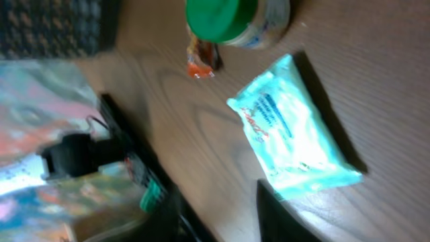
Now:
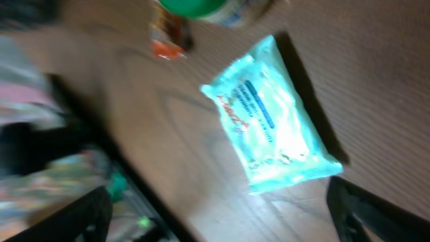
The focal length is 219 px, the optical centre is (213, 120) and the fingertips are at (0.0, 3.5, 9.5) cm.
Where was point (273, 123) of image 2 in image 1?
[291, 133]
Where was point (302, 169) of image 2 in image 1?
[321, 178]
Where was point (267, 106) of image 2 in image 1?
[285, 117]
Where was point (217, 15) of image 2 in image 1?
[240, 40]
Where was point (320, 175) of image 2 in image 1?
[339, 183]
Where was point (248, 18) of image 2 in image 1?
[268, 40]
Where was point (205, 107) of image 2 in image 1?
[231, 119]
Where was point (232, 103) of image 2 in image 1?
[254, 114]
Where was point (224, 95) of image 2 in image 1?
[246, 107]
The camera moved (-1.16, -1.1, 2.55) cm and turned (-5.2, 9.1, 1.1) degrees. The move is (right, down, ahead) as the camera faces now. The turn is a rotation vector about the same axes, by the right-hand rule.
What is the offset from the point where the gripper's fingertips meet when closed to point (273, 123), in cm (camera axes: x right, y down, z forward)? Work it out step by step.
In image 1: (291, 133)
Lens distortion: small
Without the rotation = (291, 133) rotated by (5.2, -9.1, -1.1) degrees = (254, 112)
Disparity in x = 254 - 273 = -19 px
Pixels from centre = 254 - 213 = 41 px
Depth = (focal length × move right - pixels from centre × move ahead) / disparity = (219 × (-1.16) - 41 × 2.55) / (-19) = (-254.04 - 104.55) / (-19) = -358.59 / (-19) = 18.9 cm
Right of the camera = (x - centre x) × depth / focal length = (273 - 213) × 18.9 / 219 = 5.2 cm
Down from the camera = (y - centre y) × depth / focal length = (123 - 120) × 18.9 / 219 = 0.3 cm
Offset = (right, down, depth) - fingertips = (5.2, 0.3, 18.9) - (0.0, 3.5, 9.5) = (5.2, -3.2, 9.4) cm
Between the fingers? no
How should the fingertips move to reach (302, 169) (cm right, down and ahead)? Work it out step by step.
In image 1: (321, 178)
Lens distortion: small
Without the rotation = (321, 178) rotated by (5.2, -9.1, -1.1) degrees = (280, 153)
Disparity in x = 280 - 302 = -22 px
Pixels from centre = 280 - 213 = 67 px
Depth = (focal length × move right - pixels from centre × move ahead) / disparity = (219 × (-1.16) - 67 × 2.55) / (-22) = (-254.04 - 170.85) / (-22) = -424.89 / (-22) = 19.3 cm
Right of the camera = (x - centre x) × depth / focal length = (302 - 213) × 19.3 / 219 = 7.8 cm
Down from the camera = (y - centre y) × depth / focal length = (169 - 120) × 19.3 / 219 = 4.3 cm
Offset = (right, down, depth) - fingertips = (7.8, 4.3, 19.3) - (0.0, 3.5, 9.5) = (7.8, 0.8, 9.8) cm
Between the fingers? no
